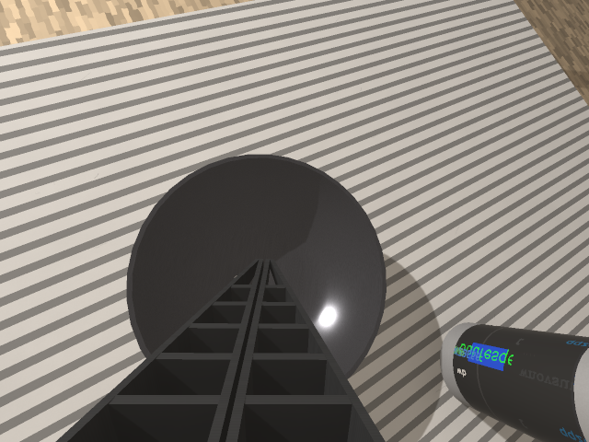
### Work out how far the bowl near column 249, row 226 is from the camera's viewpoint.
8.9 inches from the camera.

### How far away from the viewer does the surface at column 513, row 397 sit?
It's roughly 6.8 inches from the lens.

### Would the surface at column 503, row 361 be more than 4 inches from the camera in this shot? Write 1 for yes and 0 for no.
1

